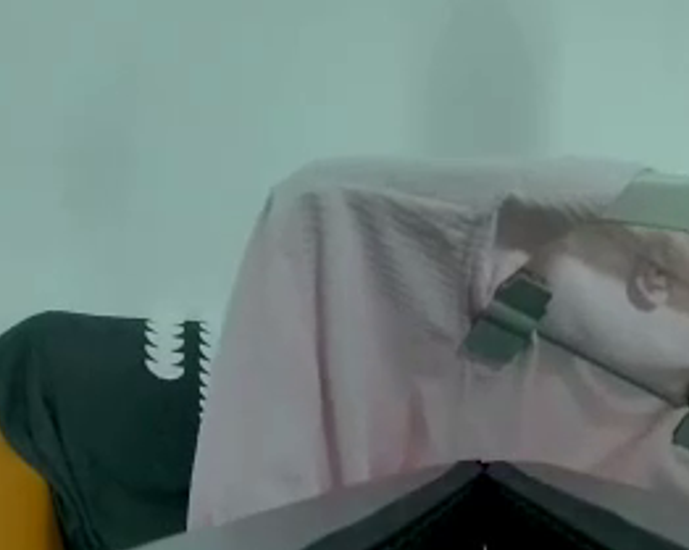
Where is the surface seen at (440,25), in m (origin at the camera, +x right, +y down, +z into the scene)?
(0.108, -0.330, 0.459)

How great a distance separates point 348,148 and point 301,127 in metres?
0.070

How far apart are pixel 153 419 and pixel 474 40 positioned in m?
0.651

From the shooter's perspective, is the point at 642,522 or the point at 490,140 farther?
the point at 490,140

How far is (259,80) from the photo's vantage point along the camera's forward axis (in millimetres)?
427

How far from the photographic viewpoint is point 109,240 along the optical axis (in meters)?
0.445

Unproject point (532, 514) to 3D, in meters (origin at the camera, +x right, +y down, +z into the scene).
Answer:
(0.039, 0.055, 0.074)

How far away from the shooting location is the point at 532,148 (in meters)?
0.629

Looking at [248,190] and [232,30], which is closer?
[232,30]

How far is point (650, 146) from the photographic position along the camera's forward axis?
0.763 m

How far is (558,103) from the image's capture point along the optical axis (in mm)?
597

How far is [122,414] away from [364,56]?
0.514 metres

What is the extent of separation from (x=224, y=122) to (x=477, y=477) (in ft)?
1.446

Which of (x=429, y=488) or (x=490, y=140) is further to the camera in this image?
(x=490, y=140)

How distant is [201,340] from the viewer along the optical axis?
1.706ft

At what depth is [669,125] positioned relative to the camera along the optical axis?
29.51 inches

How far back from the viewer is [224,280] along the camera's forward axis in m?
0.530
